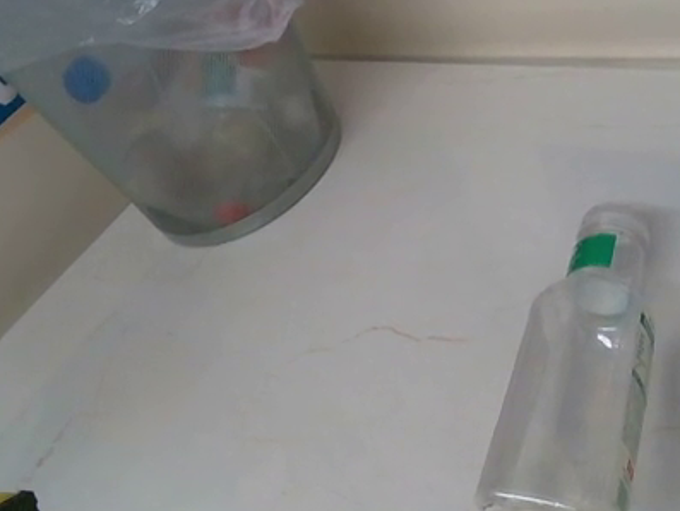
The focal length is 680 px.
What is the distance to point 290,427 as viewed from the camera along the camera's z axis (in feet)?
1.458

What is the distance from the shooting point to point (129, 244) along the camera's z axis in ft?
2.303

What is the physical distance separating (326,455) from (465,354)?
0.355ft

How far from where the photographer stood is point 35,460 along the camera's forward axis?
0.538m

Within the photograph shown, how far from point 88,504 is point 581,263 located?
0.377 m

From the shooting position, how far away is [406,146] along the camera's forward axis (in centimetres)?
60.5

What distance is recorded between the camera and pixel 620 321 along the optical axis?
326 millimetres

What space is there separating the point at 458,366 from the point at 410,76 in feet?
1.192

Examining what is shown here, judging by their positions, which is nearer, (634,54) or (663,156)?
(663,156)

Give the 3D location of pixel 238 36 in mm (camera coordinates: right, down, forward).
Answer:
(-76, -164, 515)

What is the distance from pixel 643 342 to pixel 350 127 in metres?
0.406

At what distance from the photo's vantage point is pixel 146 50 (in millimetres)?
489

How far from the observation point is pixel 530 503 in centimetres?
27.8

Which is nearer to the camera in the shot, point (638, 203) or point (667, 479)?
point (667, 479)

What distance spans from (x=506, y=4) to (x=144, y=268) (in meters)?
0.417

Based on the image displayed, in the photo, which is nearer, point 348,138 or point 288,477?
point 288,477

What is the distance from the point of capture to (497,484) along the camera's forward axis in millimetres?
288

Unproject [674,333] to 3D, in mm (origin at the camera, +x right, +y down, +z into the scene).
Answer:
(188, 44, 369)

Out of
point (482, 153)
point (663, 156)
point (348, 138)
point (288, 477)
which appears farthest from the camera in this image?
point (348, 138)

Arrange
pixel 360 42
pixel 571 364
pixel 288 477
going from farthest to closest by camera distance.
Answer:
pixel 360 42
pixel 288 477
pixel 571 364

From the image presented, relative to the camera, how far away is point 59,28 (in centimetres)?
46.3

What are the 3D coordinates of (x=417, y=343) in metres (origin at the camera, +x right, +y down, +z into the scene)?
(0.052, 0.059, 0.447)

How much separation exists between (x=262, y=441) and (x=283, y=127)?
0.271 metres
